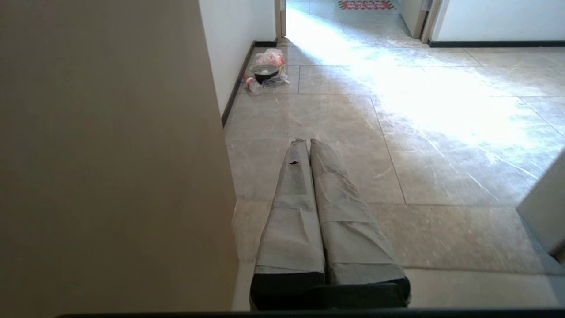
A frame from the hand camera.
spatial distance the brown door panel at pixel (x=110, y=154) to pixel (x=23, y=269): 117 mm
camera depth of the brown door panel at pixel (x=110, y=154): 276 mm
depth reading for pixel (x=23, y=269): 190 mm
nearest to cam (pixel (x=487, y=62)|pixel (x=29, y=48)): pixel (x=29, y=48)
